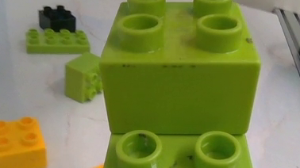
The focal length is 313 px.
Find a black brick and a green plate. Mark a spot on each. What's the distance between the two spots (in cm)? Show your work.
Black brick: pixel (56, 17), depth ~ 34.3 cm
Green plate: pixel (58, 40), depth ~ 32.7 cm
Difference in the image plane ~ 3.2 cm
Depth difference = 34.3 - 32.7 = 1.6 cm
Total distance = sqrt(difference in the image plane**2 + depth difference**2) = sqrt(3.2**2 + 1.6**2) = 3.6 cm
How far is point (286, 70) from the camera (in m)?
0.411
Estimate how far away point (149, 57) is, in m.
0.078
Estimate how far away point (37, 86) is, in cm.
27.3
